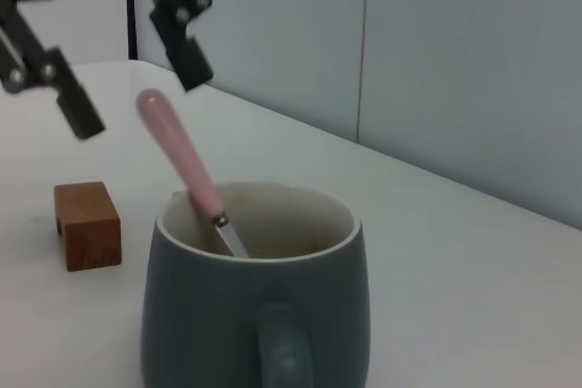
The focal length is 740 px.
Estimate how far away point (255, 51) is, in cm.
76.1
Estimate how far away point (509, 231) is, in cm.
49.9
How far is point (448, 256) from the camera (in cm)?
45.8
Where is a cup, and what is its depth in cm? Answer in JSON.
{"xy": [256, 341], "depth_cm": 24.8}
